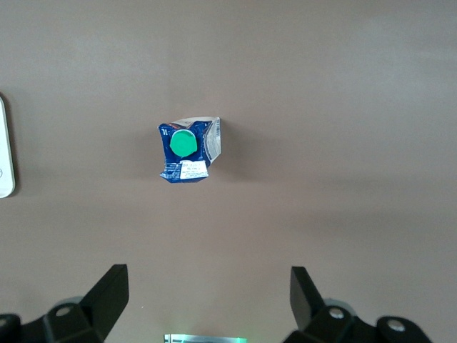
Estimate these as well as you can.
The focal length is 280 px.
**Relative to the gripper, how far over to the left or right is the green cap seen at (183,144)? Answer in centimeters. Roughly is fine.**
My estimate is 5 cm left.

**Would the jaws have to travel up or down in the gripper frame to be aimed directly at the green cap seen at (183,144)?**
Move the gripper up.

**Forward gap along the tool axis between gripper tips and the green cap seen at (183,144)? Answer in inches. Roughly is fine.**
It's 7 in.

